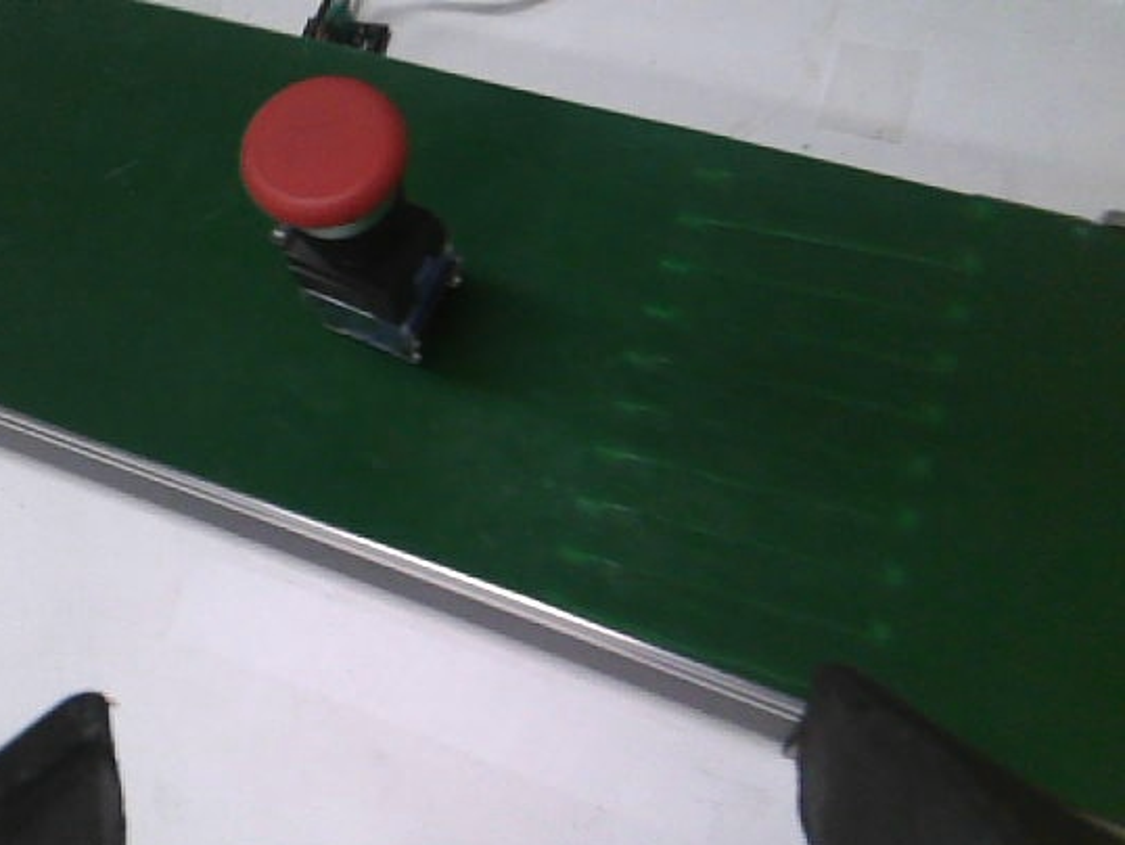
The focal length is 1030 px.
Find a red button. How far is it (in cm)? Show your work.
Pixel: (327, 141)
Edge pixels: (243, 152), (406, 152)
Apparent span = 406 - 243 = 163 px
Actual span: about 3.5 cm
Depth = focal length * actual span / apparent span = 1030 * 3.5 / 163 = 22.1 cm
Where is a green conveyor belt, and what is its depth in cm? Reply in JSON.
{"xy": [774, 413], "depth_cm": 27.1}
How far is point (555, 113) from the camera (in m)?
0.311
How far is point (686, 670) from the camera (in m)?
0.257
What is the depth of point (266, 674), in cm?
33.7
